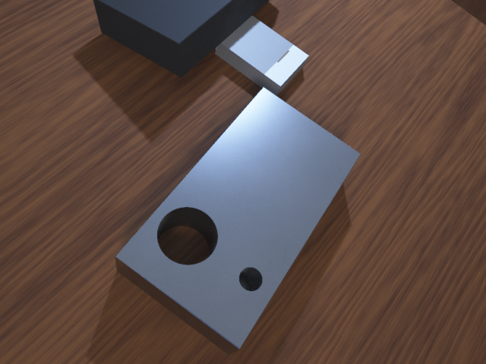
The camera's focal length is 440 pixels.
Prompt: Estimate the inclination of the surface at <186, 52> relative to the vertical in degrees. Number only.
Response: 11

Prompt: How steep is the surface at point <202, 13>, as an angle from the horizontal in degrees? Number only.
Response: 11

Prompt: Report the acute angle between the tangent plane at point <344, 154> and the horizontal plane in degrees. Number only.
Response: 0

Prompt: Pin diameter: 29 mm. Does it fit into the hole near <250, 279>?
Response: nope

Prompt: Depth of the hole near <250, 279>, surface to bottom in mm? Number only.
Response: 25

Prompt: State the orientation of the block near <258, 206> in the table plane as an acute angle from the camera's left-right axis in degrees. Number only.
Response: 56

